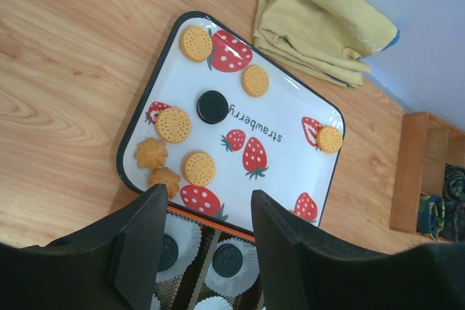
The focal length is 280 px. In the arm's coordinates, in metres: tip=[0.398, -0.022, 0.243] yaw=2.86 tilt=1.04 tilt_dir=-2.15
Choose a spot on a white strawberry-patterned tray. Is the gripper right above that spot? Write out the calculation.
White strawberry-patterned tray: pixel (290, 165)
Going straight down, the gripper lands at: (129, 187)
Error right in the image: about 0.265 m
Error up in the image: about 0.040 m
Image right, in the arm's axes = (cos(yaw), sin(yaw)) = (cos(2.86), sin(2.86)) = (-0.961, 0.278)
Image up, in the arm's axes = (-sin(yaw), cos(yaw)) = (-0.278, -0.961)
Move = error right * image right + error up * image up = 0.265 * (-0.961, 0.278) + 0.040 * (-0.278, -0.961) = (-0.266, 0.035) m
Target = tip + move = (0.398, -0.022) + (-0.266, 0.035) = (0.132, 0.013) m
Distance to move = sqrt((-0.266)^2 + 0.035^2) = 0.268 m
Lined up (within 0.02 m)? 0.268 >= 0.02, so no
